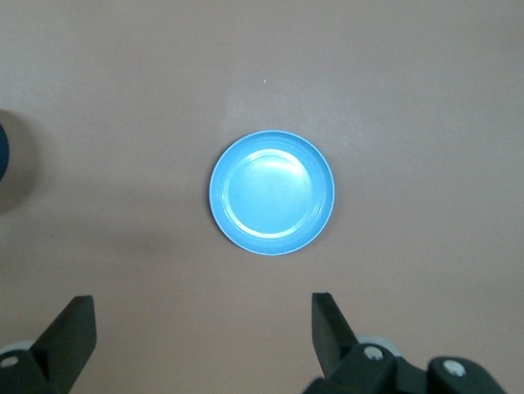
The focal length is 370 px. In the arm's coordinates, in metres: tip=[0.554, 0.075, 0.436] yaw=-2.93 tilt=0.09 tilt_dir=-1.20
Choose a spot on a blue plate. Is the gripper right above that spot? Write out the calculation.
Blue plate: at (271, 188)
Where the gripper would land: (223, 197)
Gap right in the picture ≈ 0.078 m
Gap up in the picture ≈ 0.014 m
Picture right, in the arm's axes = (cos(yaw), sin(yaw)) = (cos(-2.93), sin(-2.93)) = (-0.978, -0.210)
Picture up, in the arm's axes = (-sin(yaw), cos(yaw)) = (0.210, -0.978)
Move = gap right · picture right + gap up · picture up = 0.078 · (-0.978, -0.210) + 0.014 · (0.210, -0.978) = (-0.073, -0.030) m
Goal = tip + move = (0.554, 0.075) + (-0.073, -0.030) = (0.481, 0.045) m
Distance to move = √((-0.073)² + (-0.030)²) = 0.079 m
Lined up (within 0.02 m)? 0.079 ≥ 0.02, so no
